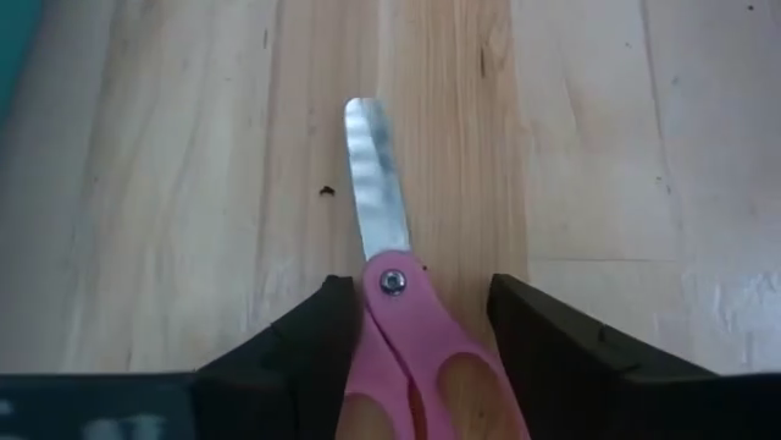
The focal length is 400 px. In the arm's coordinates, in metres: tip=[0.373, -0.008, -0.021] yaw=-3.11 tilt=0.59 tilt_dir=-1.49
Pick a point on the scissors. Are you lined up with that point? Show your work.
Scissors: pixel (393, 300)
Spot straight below the gripper: (429, 292)
Error right in the picture ~ -0.009 m
Error up in the picture ~ -0.003 m
Picture right, in the arm's axes = (cos(yaw), sin(yaw)) = (cos(-3.11), sin(-3.11)) = (-1.000, -0.032)
Picture up, in the arm's axes = (-sin(yaw), cos(yaw)) = (0.032, -1.000)
Move = error right * picture right + error up * picture up = -0.009 * (-1.000, -0.032) + (-0.003) * (0.032, -1.000) = (0.009, 0.003) m
Goal = tip + move = (0.373, -0.008) + (0.009, 0.003) = (0.382, -0.005) m
Distance to move = sqrt(0.009**2 + 0.003**2) = 0.009 m
Lined up (within 0.02 m)? 0.009 < 0.02, so yes
